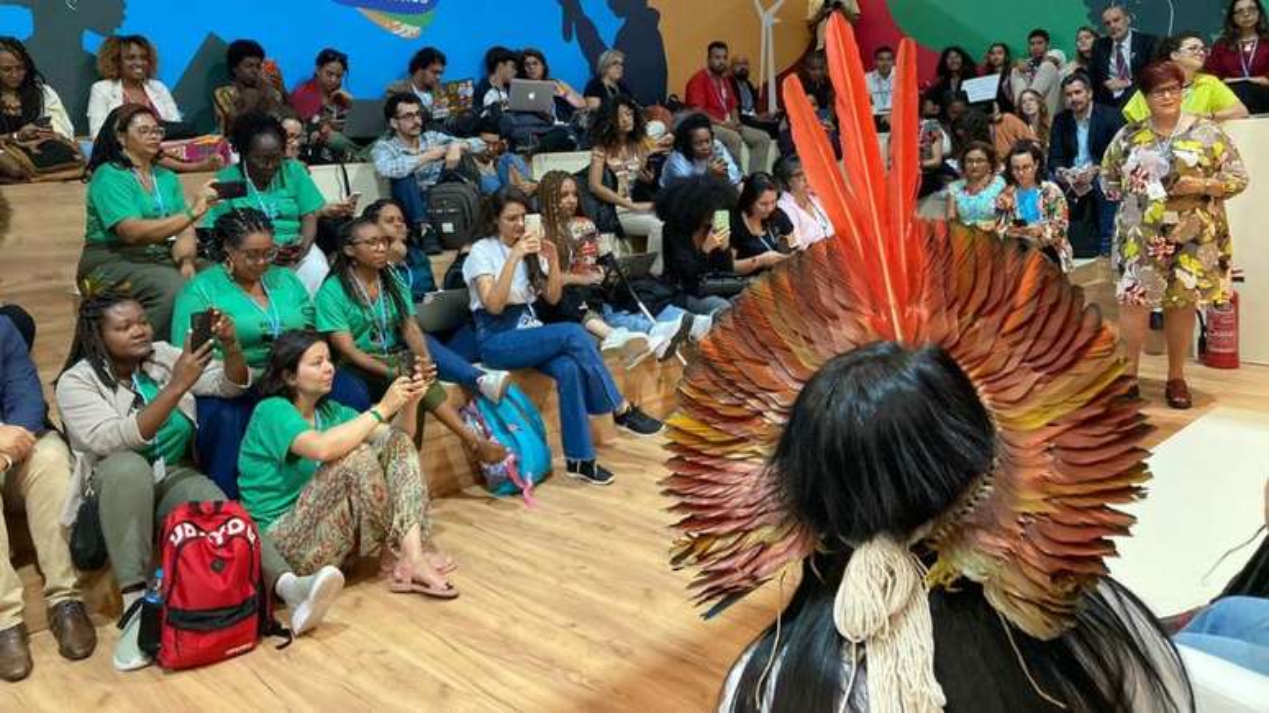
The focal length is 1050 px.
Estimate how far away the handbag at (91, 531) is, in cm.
266.4
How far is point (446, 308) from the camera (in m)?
4.133
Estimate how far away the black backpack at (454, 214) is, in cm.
521.5
